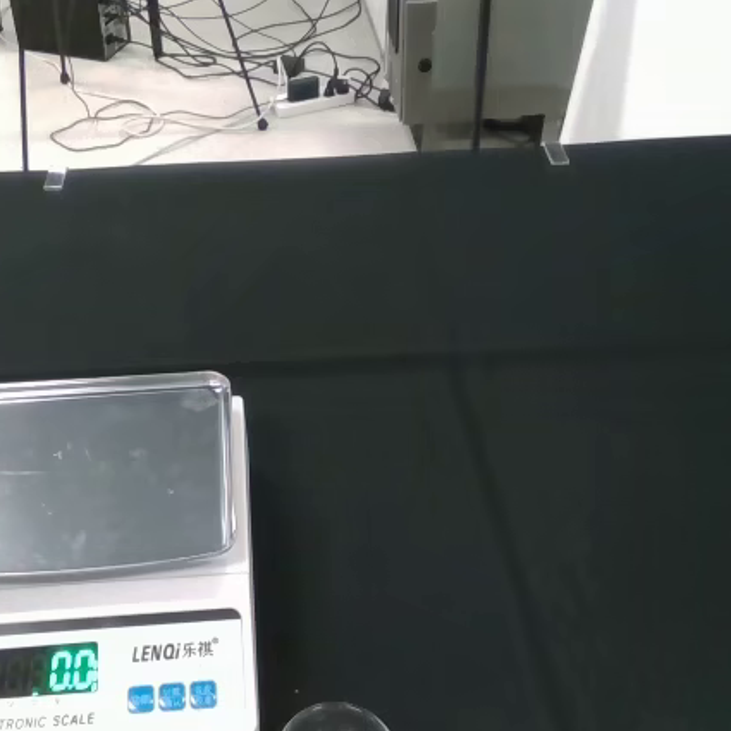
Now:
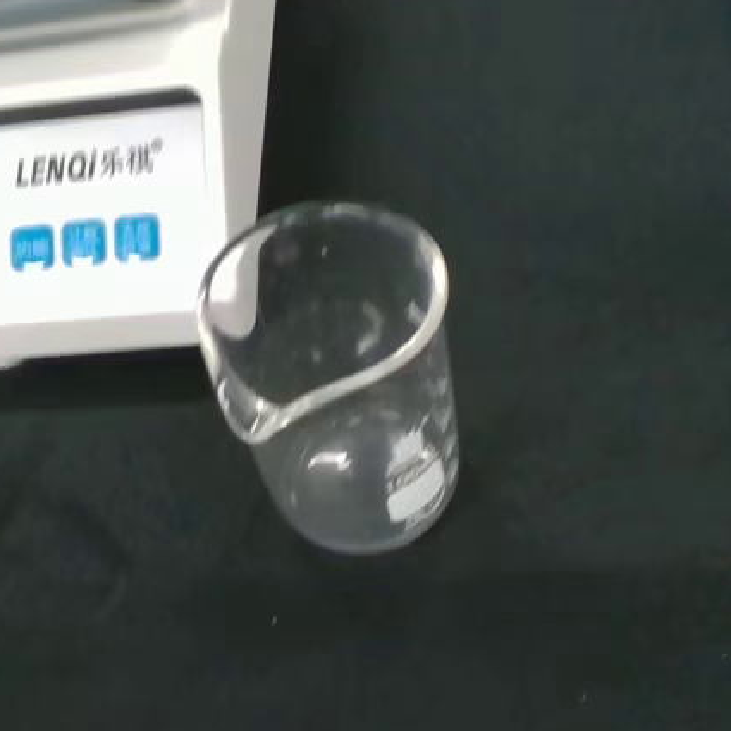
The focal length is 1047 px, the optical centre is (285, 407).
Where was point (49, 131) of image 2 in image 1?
[151, 629]
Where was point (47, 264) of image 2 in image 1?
[149, 709]
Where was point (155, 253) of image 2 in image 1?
[214, 704]
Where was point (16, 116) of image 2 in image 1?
[131, 619]
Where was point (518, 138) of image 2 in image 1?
[399, 627]
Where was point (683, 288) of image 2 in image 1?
[493, 727]
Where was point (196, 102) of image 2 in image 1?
[237, 617]
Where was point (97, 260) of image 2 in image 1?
[179, 707]
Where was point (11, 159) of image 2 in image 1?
[129, 646]
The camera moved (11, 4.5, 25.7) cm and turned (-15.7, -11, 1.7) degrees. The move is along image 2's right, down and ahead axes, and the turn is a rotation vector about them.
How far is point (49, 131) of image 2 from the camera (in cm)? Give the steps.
Same point in image 1: (151, 629)
Lens distortion: small
With the camera's turn undone = (151, 629) rotated by (15.7, 11, -1.7) degrees = (357, 338)
Shift in x = 357 - 49 = 308 px
Pixels from centre = 357 - 285 = 72 px
Depth = (focal length * move right - pixels from centre * move ahead) / shift = (1047 * 11 - 72 * 25.7) / 308 = (11517 - 1850.4) / 308 = 9666.6 / 308 = 31.4 cm
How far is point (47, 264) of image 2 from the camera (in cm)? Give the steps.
Same point in image 1: (149, 709)
Lens distortion: small
With the camera's turn undone = (149, 709) rotated by (15.7, 11, -1.7) degrees = (358, 413)
Shift in x = 358 - 47 = 311 px
Pixels from centre = 358 - 285 = 73 px
Depth = (focal length * move right - pixels from centre * move ahead) / shift = (1047 * 11 - 73 * 25.7) / 311 = (11517 - 1876.1) / 311 = 9640.9 / 311 = 31.0 cm
